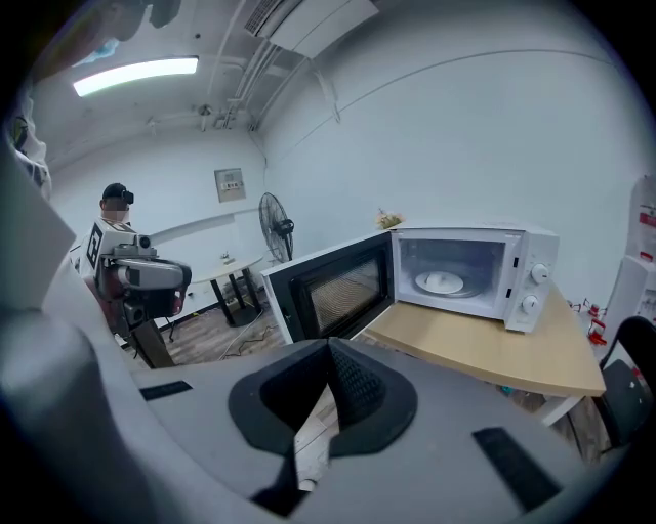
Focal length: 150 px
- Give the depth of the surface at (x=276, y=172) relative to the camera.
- 2.3 m
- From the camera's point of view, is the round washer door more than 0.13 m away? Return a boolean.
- Not found
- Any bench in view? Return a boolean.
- False
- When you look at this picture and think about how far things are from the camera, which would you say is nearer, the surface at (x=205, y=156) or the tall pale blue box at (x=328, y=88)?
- Not visible
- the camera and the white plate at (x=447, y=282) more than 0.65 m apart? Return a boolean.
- False
